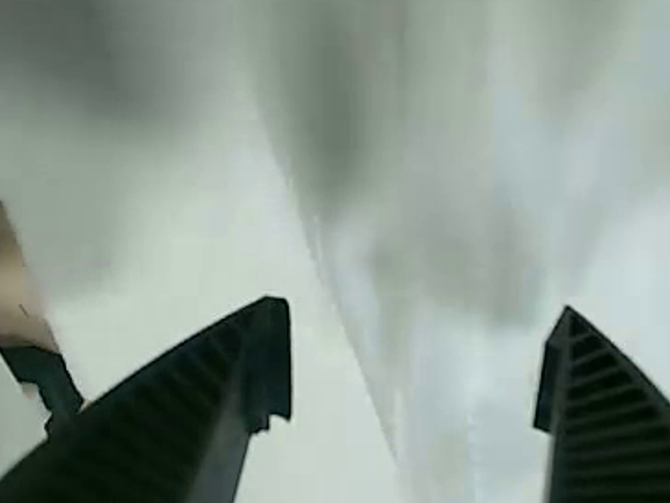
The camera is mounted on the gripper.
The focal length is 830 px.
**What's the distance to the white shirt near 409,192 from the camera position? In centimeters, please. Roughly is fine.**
14cm

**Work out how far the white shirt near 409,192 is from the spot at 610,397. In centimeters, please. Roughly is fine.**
5cm

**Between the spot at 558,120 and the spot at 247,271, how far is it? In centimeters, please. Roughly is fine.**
6cm

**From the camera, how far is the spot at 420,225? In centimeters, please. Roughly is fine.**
15cm

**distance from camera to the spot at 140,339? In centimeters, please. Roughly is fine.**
17cm

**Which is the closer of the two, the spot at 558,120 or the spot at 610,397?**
the spot at 610,397

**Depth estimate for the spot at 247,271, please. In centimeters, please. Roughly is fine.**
16cm

